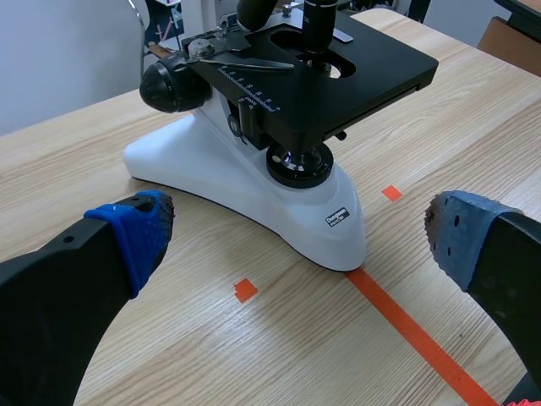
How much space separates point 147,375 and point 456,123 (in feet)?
1.699

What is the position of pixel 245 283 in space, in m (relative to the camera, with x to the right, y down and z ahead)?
(-0.028, 0.074, 0.331)

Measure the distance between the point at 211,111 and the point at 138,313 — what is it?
0.686ft

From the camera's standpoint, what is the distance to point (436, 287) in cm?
33.2

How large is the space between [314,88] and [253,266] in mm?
190

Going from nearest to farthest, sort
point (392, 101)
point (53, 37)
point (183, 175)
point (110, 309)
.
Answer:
point (110, 309), point (392, 101), point (183, 175), point (53, 37)

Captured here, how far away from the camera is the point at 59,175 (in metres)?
0.421

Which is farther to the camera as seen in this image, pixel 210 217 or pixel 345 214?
pixel 210 217

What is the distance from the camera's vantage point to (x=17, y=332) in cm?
6.1

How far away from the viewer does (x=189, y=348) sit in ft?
0.958

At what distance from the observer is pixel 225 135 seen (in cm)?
34.0

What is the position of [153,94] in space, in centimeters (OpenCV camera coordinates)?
(-11.0, -10.6, 30.4)

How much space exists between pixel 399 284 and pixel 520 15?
0.923m

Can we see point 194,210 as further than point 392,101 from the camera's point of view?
Yes

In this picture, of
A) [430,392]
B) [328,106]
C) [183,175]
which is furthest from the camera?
[183,175]

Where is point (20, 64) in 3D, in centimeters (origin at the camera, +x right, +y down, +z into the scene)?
(-84.6, -48.4, 110.2)

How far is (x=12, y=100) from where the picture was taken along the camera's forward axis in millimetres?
1138

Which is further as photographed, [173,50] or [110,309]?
[173,50]

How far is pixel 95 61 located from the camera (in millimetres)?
1297

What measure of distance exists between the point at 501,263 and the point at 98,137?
1.657ft

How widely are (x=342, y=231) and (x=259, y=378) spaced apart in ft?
0.482

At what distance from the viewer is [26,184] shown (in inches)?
16.13

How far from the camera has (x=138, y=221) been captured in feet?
0.314
